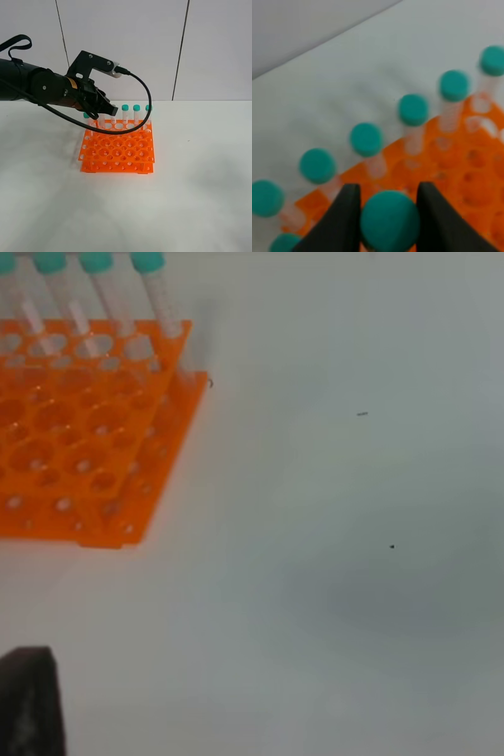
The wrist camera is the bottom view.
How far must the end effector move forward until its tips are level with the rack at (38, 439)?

Approximately 37 cm

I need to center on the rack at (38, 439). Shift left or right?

Left

